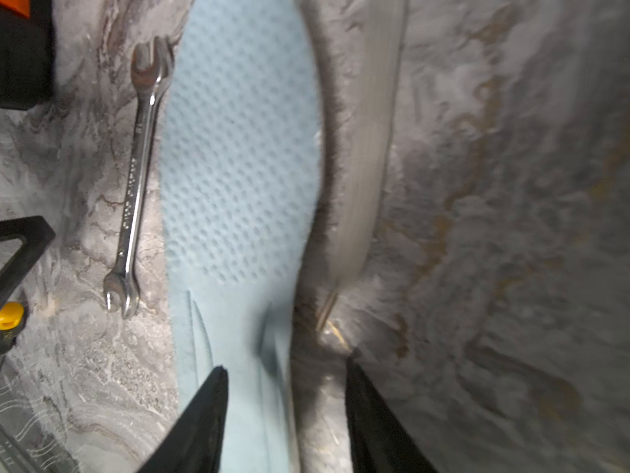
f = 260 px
Input: In this picture, how far from the camera is point (392, 326)? Measure in inches. Just the number.
Output: 3.7
Input: Depth check: is point (62, 38) in front of point (590, 138) from the camera's point of view? Write 1 for yes and 0 for no.
Output: 0
Input: Guess how far point (207, 196) is from the lens. Measure in inches. Just the number.
Output: 4.3
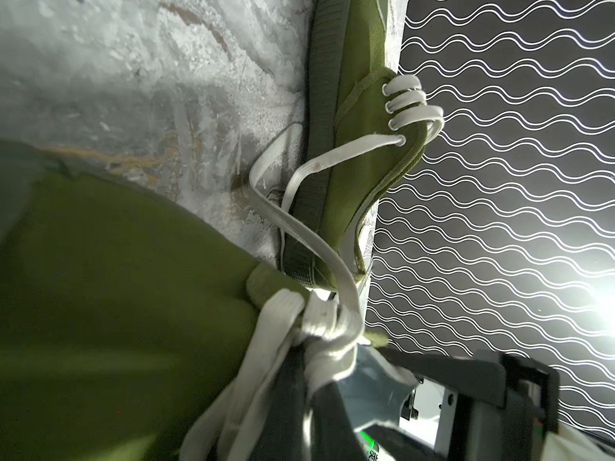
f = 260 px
Input: In this picture, how far from the camera is point (235, 443)? Measure in inches. Just the number.
Output: 3.0
Input: Depth check: is point (582, 231) in front of point (76, 95) from the camera's point of view? Write 1 for yes and 0 for no.
Output: 0
Input: Guess how far point (304, 35) is from the lens. Measure in inches. Just the number.
Output: 7.2
